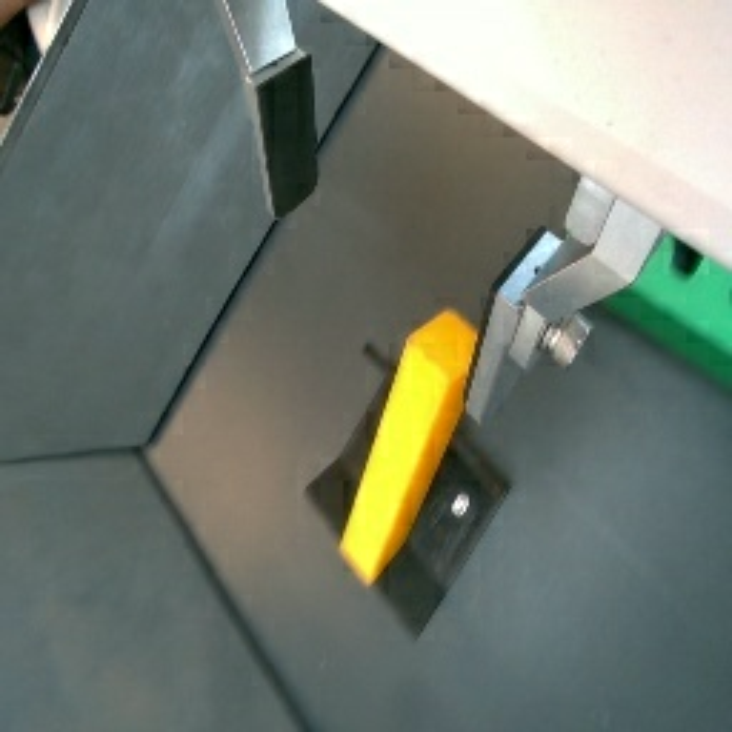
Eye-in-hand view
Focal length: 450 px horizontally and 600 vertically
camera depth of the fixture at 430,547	0.35 m.
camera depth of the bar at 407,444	0.26 m.
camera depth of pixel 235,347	0.45 m.
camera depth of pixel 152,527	0.43 m.
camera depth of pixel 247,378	0.44 m.
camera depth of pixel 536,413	0.34 m.
